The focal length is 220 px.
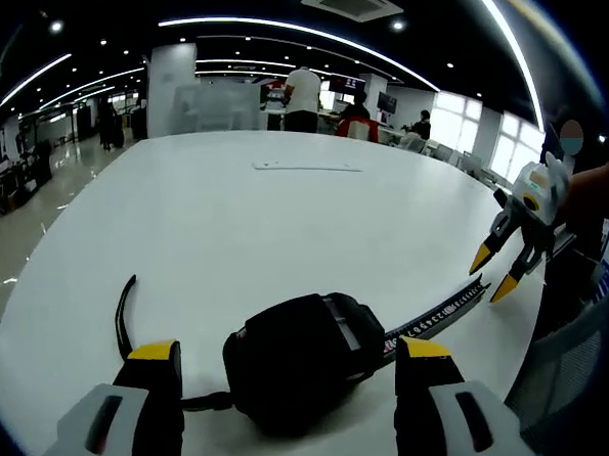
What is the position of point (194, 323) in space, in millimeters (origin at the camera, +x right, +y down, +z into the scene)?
(-91, 79, 151)

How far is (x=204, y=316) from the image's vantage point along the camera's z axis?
0.523 feet

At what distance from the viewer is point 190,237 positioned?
240 millimetres

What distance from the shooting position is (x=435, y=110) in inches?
193.70

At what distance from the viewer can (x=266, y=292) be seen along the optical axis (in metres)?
0.194

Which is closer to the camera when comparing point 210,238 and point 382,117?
point 210,238

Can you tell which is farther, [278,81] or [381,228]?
[278,81]

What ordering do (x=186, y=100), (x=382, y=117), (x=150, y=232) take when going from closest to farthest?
(x=150, y=232), (x=186, y=100), (x=382, y=117)

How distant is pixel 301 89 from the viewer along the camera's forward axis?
2.296 metres

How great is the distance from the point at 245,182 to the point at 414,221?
1.073ft

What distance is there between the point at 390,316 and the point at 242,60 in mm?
7144

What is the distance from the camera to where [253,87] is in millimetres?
960

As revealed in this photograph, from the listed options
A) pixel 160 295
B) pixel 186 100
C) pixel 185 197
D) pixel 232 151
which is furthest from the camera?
pixel 186 100

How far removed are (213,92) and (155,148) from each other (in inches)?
20.92

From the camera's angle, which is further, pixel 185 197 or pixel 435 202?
pixel 435 202

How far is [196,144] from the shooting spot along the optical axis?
0.626 metres

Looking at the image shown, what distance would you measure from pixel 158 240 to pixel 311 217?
217 millimetres

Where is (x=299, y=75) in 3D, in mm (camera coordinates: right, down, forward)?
(-51, -1917, 2226)

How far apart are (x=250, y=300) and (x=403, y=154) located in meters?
1.152

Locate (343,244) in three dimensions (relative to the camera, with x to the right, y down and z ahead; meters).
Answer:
(0.050, 0.022, 0.276)

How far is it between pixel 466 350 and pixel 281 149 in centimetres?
66.0

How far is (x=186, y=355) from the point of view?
12.6 centimetres

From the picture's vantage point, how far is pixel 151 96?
336.1 centimetres
